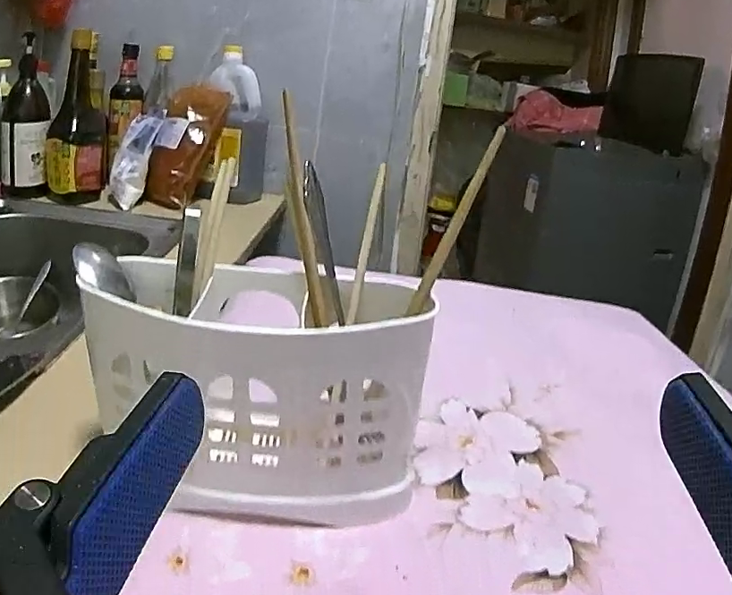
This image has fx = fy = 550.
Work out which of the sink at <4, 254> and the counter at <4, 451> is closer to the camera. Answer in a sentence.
Looking at the sink at <4, 254> and the counter at <4, 451>, the camera sits closer to the counter.
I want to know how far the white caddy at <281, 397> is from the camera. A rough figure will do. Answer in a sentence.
The distance between the lens and the white caddy at <281, 397> is 26 centimetres.
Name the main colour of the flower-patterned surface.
The flower-patterned surface is mainly pink.
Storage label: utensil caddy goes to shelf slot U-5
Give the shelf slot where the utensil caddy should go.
U-5
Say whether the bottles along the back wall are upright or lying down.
Upright
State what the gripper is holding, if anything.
Nothing
